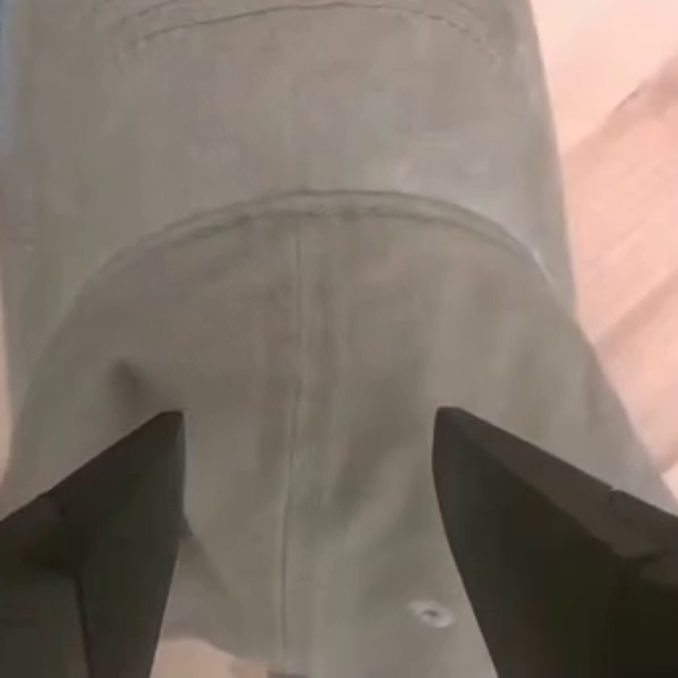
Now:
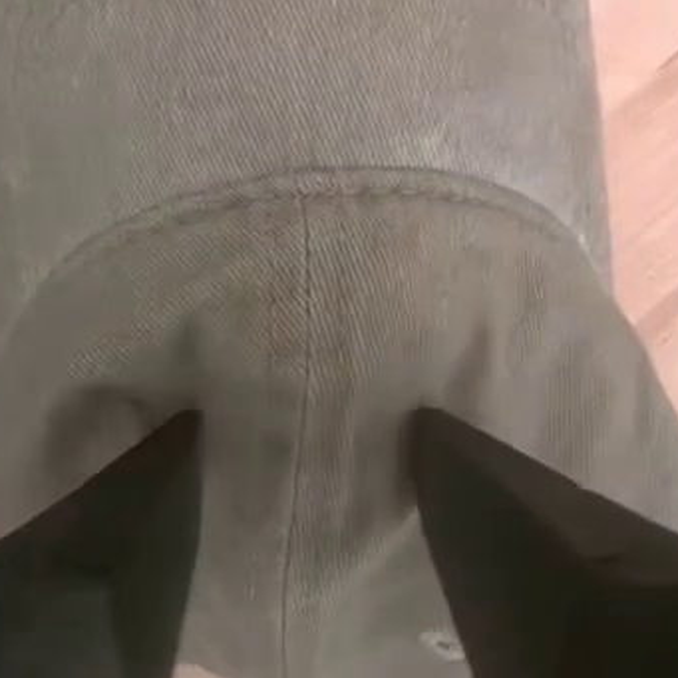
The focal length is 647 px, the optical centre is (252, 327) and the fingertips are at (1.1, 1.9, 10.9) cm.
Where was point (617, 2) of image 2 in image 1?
[566, 60]
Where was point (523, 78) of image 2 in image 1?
[478, 119]
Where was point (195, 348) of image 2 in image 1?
[208, 344]
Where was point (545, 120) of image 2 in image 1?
[500, 153]
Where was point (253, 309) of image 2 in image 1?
[256, 309]
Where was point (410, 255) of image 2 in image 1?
[385, 264]
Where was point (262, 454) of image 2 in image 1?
[261, 431]
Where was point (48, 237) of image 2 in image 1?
[85, 253]
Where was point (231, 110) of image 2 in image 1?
[236, 146]
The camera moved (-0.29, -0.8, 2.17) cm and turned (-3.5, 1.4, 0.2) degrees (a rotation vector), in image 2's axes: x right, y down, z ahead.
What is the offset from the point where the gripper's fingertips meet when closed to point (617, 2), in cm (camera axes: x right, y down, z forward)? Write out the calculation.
Same point in image 1: (566, 60)
Lens distortion: small
With the camera's turn undone = (566, 60) rotated by (3.5, -1.4, -0.2) degrees = (554, 15)
Disparity in x = 554 − 617 = -63 px
Pixels from centre = 554 − 252 = 302 px
Depth = (focal length × move right − pixels from centre × move ahead) / disparity = (647 × (-0.29) − 302 × 2.17) / (-63) = (-187.63 − 655.34) / (-63) = -842.97 / (-63) = 13.4 cm
Right of the camera ≈ 7.7 cm
Down from the camera ≈ -6.8 cm
Offset = (right, down, depth) − fingertips = (7.7, -6.8, 13.4) − (1.1, 1.9, 10.9) = (6.6, -8.7, 2.5) cm
Between the fingers? no
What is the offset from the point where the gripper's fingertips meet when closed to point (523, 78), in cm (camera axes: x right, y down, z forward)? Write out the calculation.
Same point in image 1: (478, 119)
Lens distortion: small
With the camera's turn undone = (478, 119) rotated by (3.5, -1.4, -0.2) degrees = (464, 76)
Disparity in x = 464 − 523 = -59 px
Pixels from centre = 464 − 252 = 212 px
Depth = (focal length × move right − pixels from centre × move ahead) / disparity = (647 × (-0.29) − 212 × 2.17) / (-59) = (-187.63 − 460.04) / (-59) = -647.67 / (-59) = 11.0 cm
Right of the camera = (x − centre x) × depth / focal length = (523 − 252) × 11.0 / 647 = 4.6 cm
Down from the camera = (y − centre y) × depth / focal length = (78 − 327) × 11.0 / 647 = -4.2 cm
Offset = (right, down, depth) − fingertips = (4.6, -4.2, 11.0) − (1.1, 1.9, 10.9) = (3.5, -6.1, 0.1) cm
Between the fingers? no
